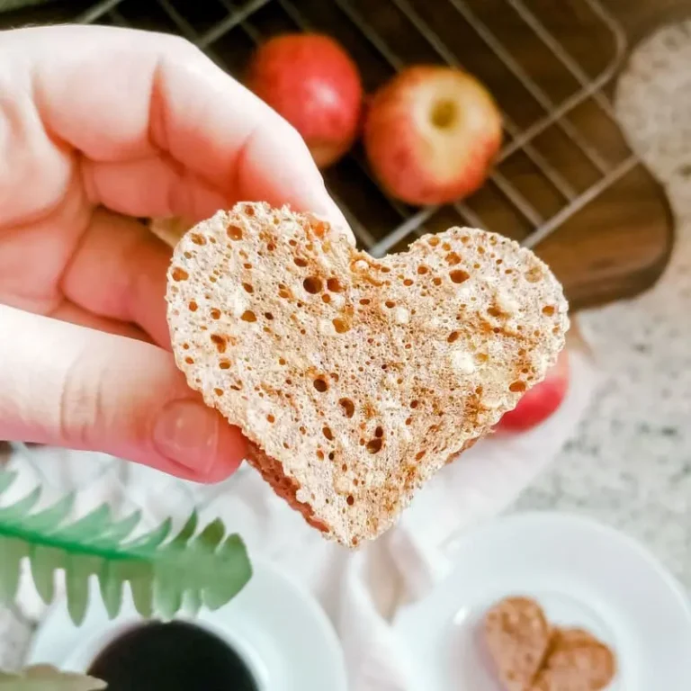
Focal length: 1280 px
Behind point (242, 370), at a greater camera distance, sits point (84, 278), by 16.1 cm.
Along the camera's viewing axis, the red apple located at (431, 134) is 60.8 cm out.
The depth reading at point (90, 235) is 56.9 cm.
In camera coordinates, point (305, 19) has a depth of 62.2 cm.
